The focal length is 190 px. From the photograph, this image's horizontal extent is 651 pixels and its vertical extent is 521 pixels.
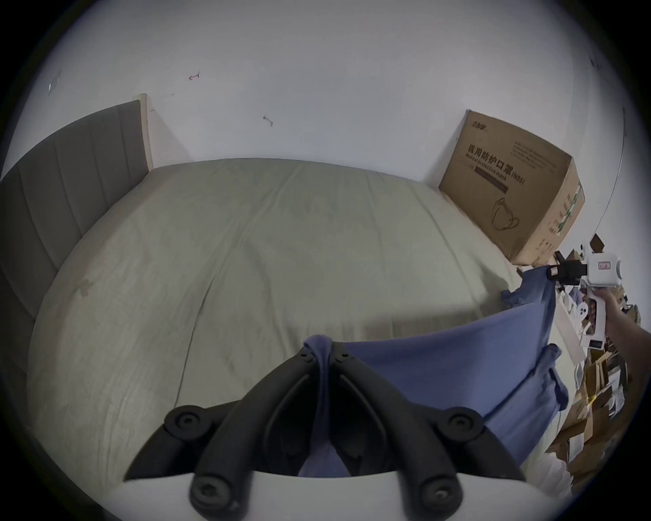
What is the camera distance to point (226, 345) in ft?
0.66

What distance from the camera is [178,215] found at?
1.190ft

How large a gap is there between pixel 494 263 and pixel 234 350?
2.354 feet

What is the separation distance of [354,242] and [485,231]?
2.249 feet

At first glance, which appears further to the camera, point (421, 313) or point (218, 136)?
point (218, 136)

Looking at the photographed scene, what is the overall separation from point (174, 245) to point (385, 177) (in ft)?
2.66

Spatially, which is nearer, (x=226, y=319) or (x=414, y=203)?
(x=226, y=319)

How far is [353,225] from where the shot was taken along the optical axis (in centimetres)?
43.5

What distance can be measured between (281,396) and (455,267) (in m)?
0.47

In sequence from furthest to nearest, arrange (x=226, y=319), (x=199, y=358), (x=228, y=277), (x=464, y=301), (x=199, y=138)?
(x=199, y=138) > (x=464, y=301) > (x=228, y=277) > (x=226, y=319) > (x=199, y=358)

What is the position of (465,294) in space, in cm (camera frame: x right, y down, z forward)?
(29.3, 7.1, 33.4)

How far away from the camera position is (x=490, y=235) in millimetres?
615

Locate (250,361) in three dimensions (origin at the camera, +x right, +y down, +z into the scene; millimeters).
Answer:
(-89, 117, 196)

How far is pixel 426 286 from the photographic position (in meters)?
0.33

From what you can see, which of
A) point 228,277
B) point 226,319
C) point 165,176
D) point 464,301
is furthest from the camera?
point 165,176

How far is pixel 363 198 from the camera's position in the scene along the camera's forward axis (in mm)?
554

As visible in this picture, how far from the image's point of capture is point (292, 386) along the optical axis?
6.8 centimetres

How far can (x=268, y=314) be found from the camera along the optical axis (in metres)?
0.24

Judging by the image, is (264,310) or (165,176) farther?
(165,176)

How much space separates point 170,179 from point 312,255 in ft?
2.10

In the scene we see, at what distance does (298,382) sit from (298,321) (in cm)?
17.7

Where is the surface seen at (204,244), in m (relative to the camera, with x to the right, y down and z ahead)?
(-0.225, -0.032, 0.313)

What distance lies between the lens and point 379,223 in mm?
464
